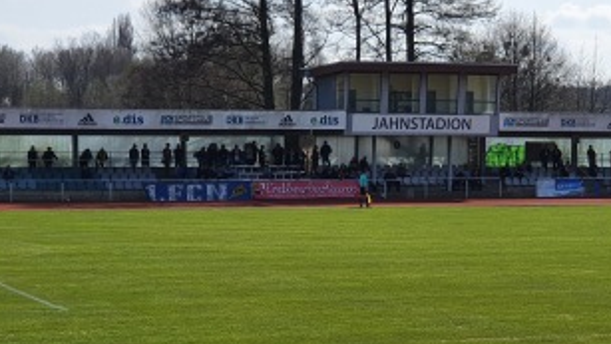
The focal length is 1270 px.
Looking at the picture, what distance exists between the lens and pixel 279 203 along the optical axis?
54.3 meters

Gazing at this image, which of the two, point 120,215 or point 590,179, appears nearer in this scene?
point 120,215

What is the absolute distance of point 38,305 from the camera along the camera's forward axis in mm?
20434

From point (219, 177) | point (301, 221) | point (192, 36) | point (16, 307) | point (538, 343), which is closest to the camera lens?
point (538, 343)

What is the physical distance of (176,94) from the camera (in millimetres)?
70947

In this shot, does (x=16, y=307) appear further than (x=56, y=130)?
No

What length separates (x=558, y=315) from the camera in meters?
19.5

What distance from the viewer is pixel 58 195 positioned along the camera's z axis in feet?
179

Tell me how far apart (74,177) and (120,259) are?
30.5 meters

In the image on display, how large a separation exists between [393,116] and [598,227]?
78.8 ft

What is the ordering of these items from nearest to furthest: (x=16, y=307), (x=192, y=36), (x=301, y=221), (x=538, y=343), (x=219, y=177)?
1. (x=538, y=343)
2. (x=16, y=307)
3. (x=301, y=221)
4. (x=219, y=177)
5. (x=192, y=36)

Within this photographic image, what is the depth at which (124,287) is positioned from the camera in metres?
22.8

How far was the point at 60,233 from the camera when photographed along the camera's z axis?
1393 inches

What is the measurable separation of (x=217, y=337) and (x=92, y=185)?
130 ft

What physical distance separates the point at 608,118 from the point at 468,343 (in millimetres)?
50020

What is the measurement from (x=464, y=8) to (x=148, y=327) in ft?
180

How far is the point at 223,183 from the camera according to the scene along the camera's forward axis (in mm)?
55905

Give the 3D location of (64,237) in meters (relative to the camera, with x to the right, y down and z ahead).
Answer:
(-6.31, 1.73, 33.88)

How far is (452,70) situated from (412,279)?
39892 mm

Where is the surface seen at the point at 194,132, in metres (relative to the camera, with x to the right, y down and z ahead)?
(-5.23, -1.87, 60.36)

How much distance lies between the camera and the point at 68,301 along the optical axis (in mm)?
20925

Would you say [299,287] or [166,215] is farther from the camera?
[166,215]

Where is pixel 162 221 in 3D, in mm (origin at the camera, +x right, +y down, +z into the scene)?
(-4595, 1604, 41258)
